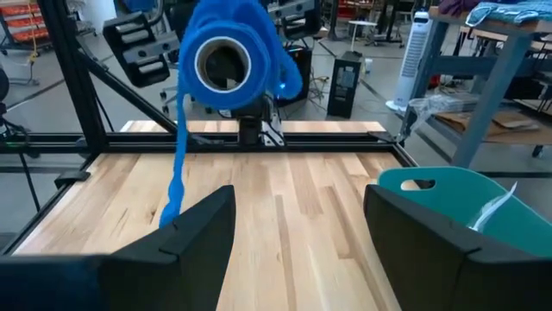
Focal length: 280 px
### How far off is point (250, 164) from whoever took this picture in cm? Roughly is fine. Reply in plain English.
The image puts point (250, 164) at a depth of 65 cm.

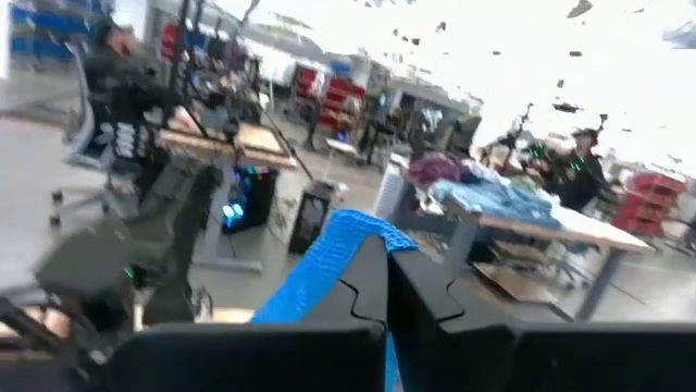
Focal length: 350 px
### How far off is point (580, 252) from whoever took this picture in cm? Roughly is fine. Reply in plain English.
The image puts point (580, 252) at a depth of 351 cm.

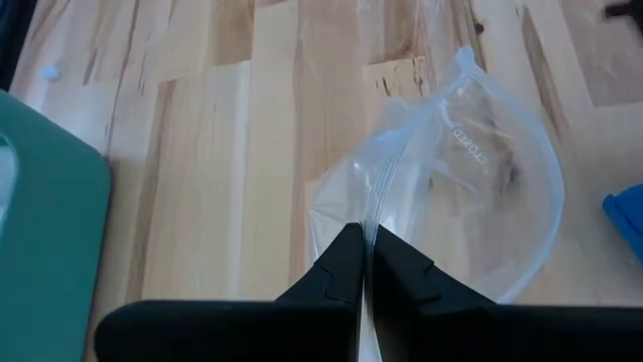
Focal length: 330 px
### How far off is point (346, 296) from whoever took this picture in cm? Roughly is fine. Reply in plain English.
The image puts point (346, 296) at a depth of 6 cm.

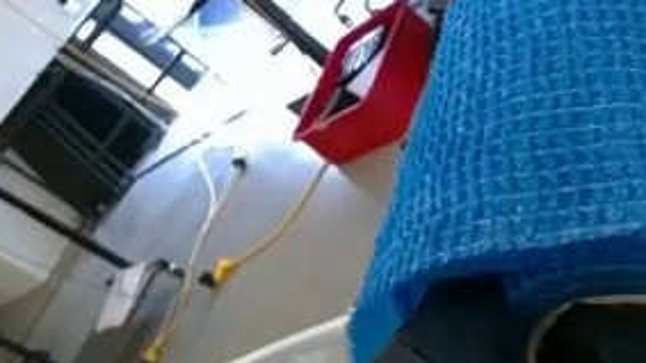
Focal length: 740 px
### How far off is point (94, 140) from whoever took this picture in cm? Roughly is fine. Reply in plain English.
The image puts point (94, 140) at a depth of 455 cm.

